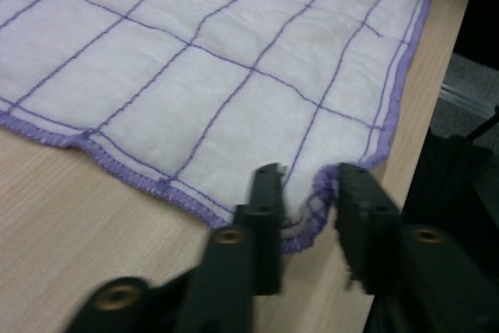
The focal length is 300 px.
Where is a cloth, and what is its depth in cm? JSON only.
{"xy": [198, 90], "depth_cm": 16.7}
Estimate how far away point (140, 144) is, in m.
0.143
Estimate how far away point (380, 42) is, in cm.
21.9
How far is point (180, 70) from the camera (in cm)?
17.3
